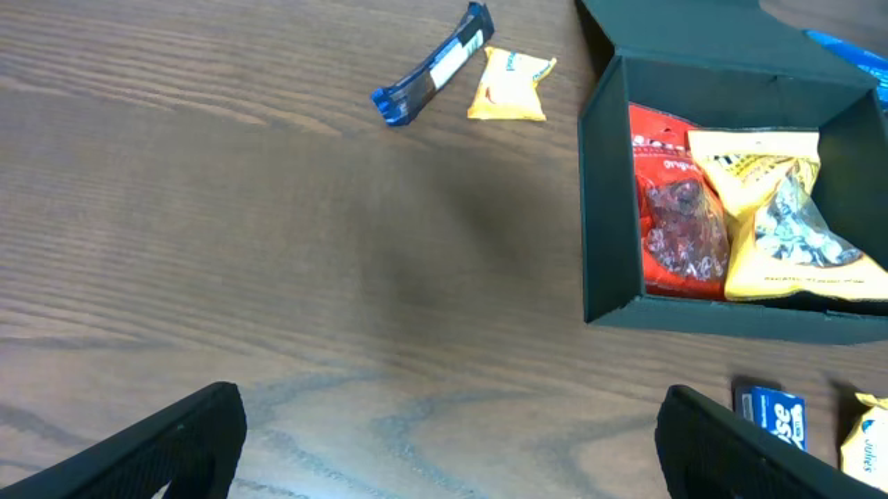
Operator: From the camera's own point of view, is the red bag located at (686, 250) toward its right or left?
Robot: right
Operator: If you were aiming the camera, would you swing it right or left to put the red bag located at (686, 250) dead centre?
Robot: right
